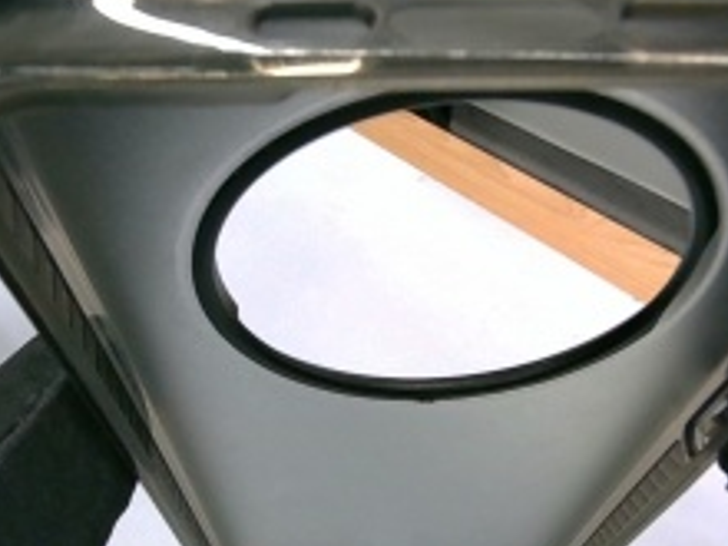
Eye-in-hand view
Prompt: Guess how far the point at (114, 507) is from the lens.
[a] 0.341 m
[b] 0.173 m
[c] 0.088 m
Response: [c]

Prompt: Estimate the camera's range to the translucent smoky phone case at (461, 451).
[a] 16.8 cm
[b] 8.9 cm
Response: [b]

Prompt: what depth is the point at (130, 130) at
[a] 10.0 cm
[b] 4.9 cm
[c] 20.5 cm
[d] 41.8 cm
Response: [b]

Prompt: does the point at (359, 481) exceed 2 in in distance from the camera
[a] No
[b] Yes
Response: [b]

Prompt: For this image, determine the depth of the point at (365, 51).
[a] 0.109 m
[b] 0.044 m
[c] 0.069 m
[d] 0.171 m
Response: [b]

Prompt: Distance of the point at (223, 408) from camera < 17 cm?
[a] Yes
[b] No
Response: [a]

